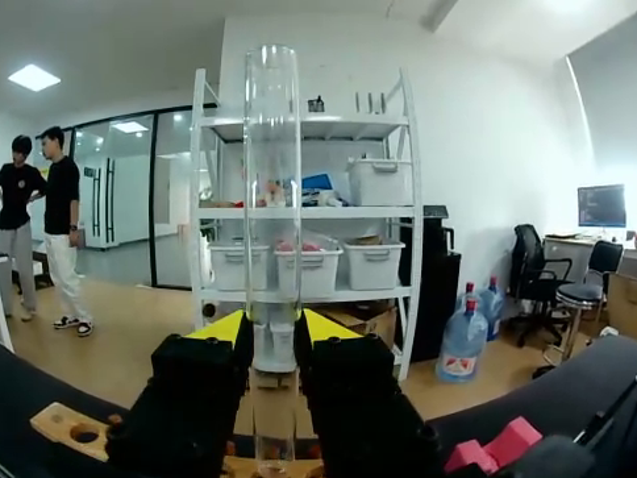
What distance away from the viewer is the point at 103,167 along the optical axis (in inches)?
119.22

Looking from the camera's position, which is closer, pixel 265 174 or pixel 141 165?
pixel 265 174

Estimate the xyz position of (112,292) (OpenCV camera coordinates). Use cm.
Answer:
(-237.6, 71.0, 257.7)

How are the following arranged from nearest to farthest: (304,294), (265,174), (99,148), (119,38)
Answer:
(265,174) → (304,294) → (119,38) → (99,148)

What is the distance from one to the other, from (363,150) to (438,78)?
2.946ft

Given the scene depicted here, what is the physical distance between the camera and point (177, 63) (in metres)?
2.300

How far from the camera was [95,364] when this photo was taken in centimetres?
124.1

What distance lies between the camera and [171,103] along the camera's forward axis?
9.467 feet

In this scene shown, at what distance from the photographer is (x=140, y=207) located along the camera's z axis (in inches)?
121.99

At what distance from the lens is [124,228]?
3.137 metres

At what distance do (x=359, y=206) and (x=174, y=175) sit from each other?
8.561 feet

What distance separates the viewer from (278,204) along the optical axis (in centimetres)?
9.6

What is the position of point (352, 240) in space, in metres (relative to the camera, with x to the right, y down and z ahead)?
(0.191, 0.009, 1.579)

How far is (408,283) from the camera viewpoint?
5.029ft

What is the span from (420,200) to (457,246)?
782mm

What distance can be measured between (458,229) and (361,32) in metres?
1.654

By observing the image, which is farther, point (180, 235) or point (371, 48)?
point (180, 235)

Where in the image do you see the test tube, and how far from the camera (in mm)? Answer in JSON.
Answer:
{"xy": [273, 246], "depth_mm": 96}
